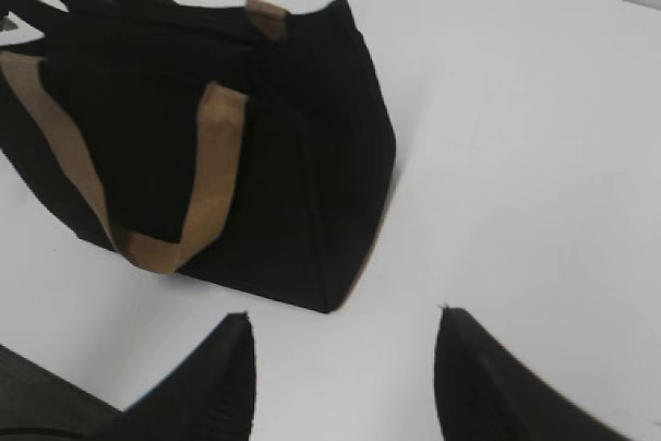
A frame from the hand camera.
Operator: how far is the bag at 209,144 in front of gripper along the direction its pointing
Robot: 8.4 inches
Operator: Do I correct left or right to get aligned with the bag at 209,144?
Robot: Left
